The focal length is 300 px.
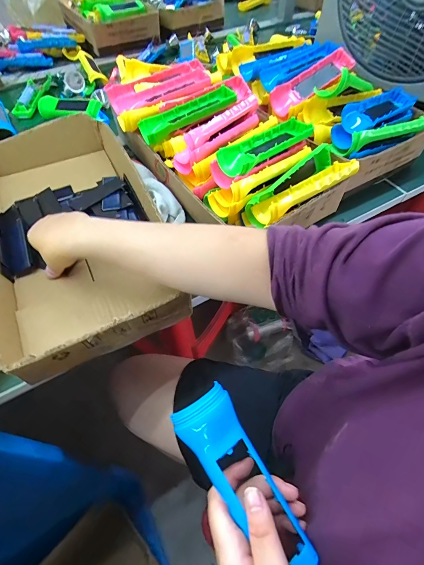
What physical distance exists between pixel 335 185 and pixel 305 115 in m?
0.188

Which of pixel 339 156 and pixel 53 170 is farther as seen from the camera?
pixel 53 170

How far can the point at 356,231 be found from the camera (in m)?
0.230

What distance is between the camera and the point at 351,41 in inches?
24.95

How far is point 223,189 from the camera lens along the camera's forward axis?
41.4cm

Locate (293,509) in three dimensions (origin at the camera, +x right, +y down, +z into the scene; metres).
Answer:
(0.067, 0.186, 0.244)

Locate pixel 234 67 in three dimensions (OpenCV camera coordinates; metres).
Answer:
(0.044, -0.427, 0.595)

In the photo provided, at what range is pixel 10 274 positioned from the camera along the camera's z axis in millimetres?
409

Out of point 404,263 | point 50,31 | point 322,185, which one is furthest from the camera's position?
point 50,31

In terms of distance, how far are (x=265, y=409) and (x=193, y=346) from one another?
0.579m

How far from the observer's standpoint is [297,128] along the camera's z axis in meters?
0.449

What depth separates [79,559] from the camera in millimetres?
794

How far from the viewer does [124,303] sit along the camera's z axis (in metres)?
0.389

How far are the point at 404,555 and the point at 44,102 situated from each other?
0.910 meters

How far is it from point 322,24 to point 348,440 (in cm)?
83.9

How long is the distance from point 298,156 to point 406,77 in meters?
0.398

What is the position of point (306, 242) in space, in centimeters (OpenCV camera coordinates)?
(8.0, -3.4, 25.4)

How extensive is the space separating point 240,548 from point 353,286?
0.206 m

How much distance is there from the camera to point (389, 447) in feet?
0.680

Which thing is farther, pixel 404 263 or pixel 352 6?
pixel 352 6

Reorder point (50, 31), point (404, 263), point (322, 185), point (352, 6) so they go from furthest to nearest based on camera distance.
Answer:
1. point (50, 31)
2. point (352, 6)
3. point (322, 185)
4. point (404, 263)

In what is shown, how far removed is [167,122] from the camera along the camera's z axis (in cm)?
47.8

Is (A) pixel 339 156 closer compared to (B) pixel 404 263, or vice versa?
(B) pixel 404 263
